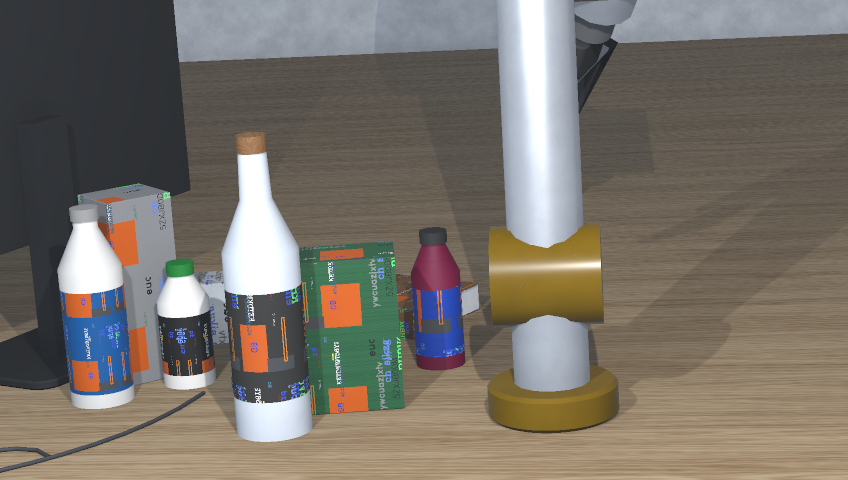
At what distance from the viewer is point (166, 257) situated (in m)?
2.207

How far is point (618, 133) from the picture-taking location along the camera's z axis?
11.444ft

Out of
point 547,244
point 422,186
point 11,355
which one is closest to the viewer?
point 547,244

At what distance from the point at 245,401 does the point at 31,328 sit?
568 millimetres

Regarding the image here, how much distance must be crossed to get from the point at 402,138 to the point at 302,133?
8.49 inches

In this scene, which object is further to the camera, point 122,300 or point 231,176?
point 231,176

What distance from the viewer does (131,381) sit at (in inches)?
84.94

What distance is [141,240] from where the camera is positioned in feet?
7.173

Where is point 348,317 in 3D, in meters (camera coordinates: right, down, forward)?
(-0.076, 0.078, 2.047)

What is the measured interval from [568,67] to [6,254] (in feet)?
3.923

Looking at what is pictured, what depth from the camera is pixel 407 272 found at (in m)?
2.627

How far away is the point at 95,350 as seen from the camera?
6.960 ft

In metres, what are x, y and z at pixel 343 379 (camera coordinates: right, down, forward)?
(-0.082, 0.142, 2.061)

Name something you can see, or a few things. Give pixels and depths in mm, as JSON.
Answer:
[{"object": "bottle", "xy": [94, 316], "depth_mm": 2113}]

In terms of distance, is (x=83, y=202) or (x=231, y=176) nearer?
(x=83, y=202)

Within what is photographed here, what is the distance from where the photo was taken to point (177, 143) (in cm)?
250.2

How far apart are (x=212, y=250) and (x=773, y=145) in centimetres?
100.3

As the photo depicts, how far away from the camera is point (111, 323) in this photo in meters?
2.123
